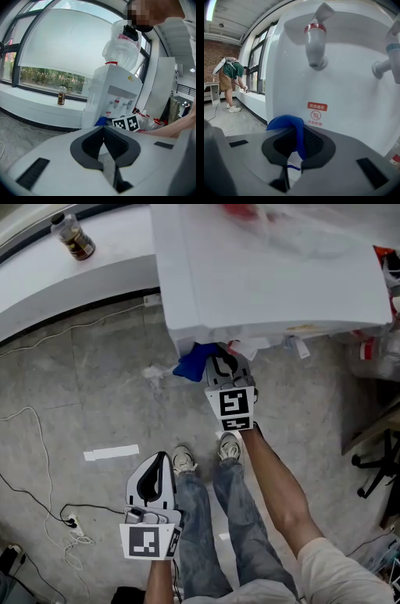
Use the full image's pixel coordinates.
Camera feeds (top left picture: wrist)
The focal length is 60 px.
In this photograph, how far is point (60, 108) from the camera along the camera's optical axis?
563 millimetres

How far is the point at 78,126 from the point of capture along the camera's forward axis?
688mm

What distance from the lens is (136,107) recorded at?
125.5 cm

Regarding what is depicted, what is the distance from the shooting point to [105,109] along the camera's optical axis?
1.133 ft

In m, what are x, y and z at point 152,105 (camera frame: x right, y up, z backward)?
(1.126, -0.151, -0.911)

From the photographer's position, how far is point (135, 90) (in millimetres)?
320

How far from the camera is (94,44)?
0.732 meters

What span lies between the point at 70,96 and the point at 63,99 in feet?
0.729

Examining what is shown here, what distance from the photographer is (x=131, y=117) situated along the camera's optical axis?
189 mm

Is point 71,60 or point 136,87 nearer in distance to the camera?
point 136,87

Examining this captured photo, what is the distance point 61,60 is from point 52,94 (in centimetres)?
50.7

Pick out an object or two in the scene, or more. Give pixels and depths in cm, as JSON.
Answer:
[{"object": "dispenser", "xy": [113, 92], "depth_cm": 30.3}]

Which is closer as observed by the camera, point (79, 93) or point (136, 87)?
point (136, 87)

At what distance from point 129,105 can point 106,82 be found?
215mm

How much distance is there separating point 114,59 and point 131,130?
37.8 centimetres

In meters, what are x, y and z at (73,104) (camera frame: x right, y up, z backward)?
(-0.313, -0.086, -0.721)

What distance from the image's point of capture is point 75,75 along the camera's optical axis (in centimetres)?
86.7

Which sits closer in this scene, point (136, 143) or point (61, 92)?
point (136, 143)
